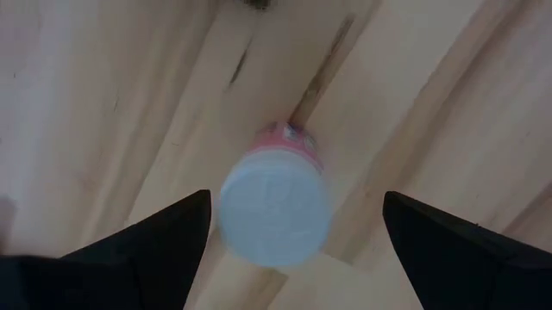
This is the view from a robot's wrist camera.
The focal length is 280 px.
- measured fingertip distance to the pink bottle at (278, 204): 1.0 inches
